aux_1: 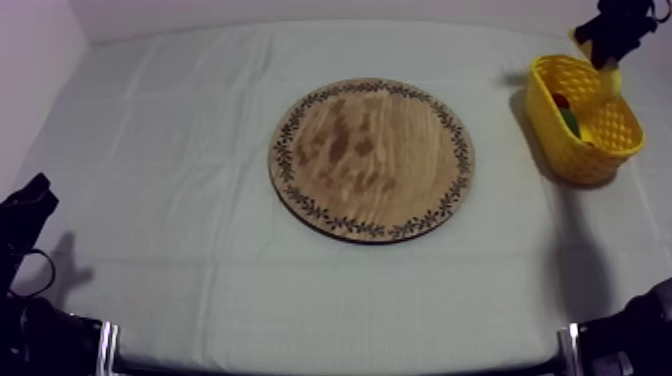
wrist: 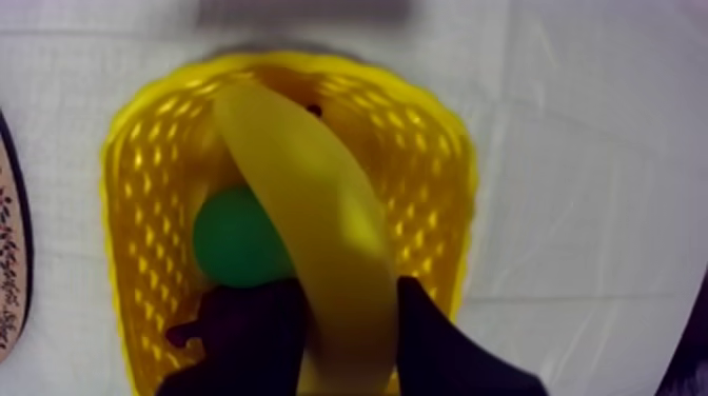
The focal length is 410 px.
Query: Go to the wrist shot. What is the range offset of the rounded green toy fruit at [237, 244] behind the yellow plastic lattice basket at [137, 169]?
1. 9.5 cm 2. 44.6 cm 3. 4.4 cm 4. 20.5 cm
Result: 3.
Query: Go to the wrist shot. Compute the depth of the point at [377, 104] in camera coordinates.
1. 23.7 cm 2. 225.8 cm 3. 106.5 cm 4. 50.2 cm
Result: 1.
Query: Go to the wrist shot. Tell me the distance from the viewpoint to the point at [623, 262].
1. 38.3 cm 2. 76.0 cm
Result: 1.
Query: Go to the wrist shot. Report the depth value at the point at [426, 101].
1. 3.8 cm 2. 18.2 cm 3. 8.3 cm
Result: 2.
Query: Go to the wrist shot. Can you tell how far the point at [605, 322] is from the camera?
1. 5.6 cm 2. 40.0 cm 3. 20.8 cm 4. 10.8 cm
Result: 2.
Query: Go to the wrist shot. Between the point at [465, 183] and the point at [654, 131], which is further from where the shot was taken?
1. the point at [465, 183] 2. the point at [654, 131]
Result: 2.
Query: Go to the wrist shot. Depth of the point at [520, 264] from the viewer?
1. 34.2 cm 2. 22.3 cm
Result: 1.
